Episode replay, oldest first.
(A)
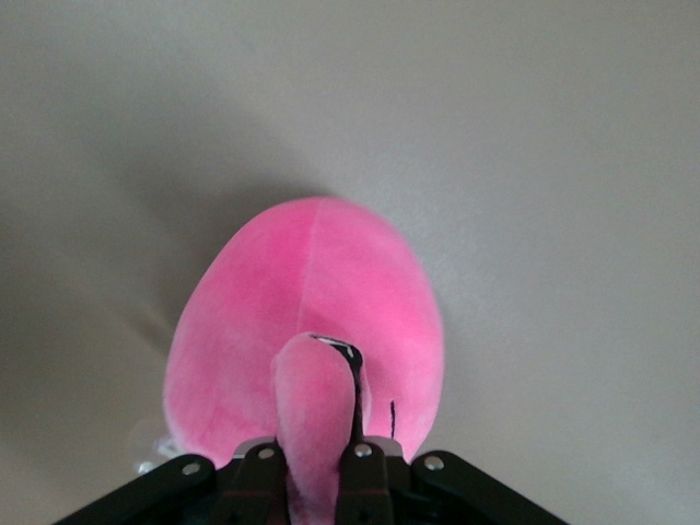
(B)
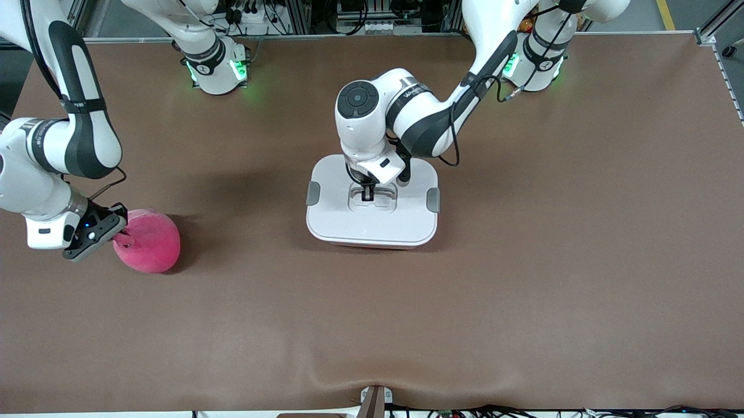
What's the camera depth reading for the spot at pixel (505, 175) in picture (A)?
30.9cm

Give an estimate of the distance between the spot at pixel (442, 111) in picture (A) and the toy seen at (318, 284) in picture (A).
17.8cm

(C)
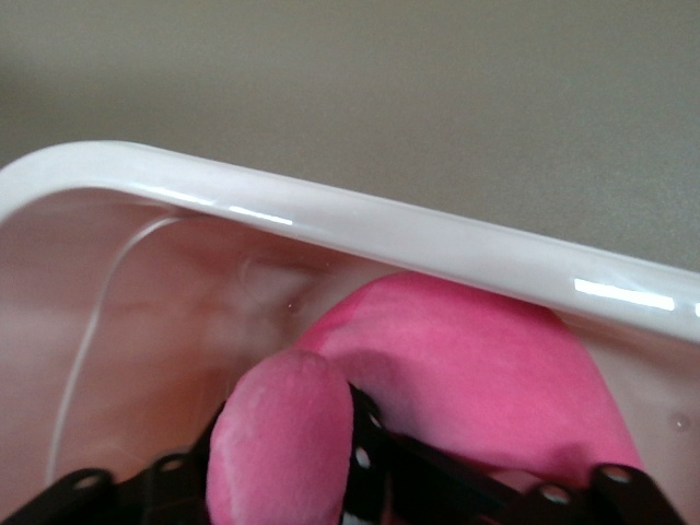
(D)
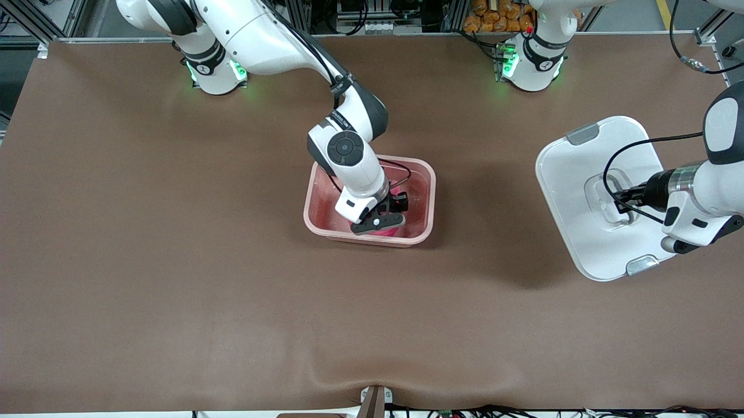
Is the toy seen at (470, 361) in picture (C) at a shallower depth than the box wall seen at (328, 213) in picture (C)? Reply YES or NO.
NO

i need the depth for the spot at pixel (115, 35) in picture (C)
27.3cm

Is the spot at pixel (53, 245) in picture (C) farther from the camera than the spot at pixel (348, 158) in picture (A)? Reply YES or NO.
NO

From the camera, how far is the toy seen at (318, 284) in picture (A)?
19.5cm

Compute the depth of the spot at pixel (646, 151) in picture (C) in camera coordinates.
20.4cm

